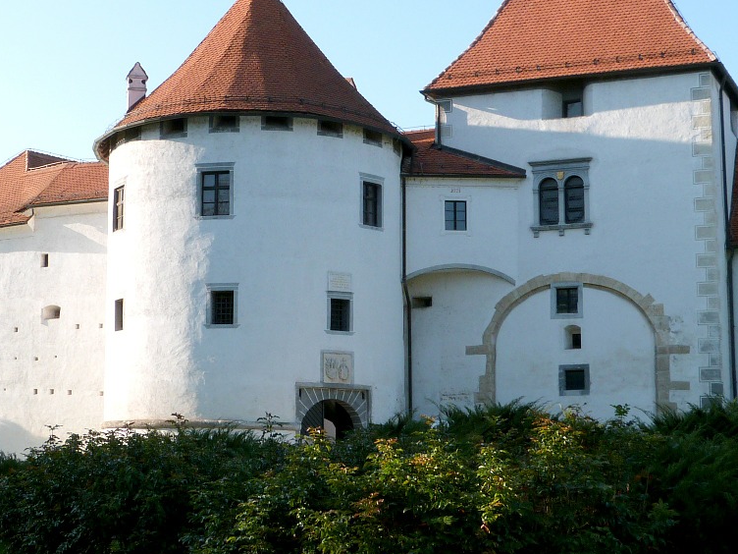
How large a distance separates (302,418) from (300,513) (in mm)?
15053

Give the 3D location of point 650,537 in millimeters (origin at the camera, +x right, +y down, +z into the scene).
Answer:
(2509, 2329, 12029)

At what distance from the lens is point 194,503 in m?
12.8

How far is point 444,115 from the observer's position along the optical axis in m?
31.3

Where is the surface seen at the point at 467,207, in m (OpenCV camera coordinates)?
(2.20, -1.55, 29.60)

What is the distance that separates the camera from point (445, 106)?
31.3 meters

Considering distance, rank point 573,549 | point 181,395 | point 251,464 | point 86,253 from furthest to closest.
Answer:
point 86,253 > point 181,395 > point 251,464 > point 573,549

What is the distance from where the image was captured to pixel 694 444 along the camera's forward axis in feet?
45.9

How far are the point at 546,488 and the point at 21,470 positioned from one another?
6.51 meters

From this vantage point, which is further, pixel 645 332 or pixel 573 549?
pixel 645 332

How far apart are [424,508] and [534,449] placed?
1.86m

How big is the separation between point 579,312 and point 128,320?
32.3 ft

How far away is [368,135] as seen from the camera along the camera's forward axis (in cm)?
2869

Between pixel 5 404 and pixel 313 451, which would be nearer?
pixel 313 451

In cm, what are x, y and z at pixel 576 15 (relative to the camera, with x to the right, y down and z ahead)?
(492, -621, 3138)

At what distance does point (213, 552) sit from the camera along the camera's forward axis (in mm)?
11912

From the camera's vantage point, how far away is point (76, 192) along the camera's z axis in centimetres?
3236

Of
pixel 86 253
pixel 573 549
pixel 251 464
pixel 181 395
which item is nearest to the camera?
pixel 573 549

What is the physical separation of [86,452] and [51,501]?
1.07 m

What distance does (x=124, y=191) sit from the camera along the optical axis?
93.9 ft

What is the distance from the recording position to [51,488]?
46.7ft

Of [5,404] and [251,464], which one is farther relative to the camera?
[5,404]

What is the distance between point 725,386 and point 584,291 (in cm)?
355
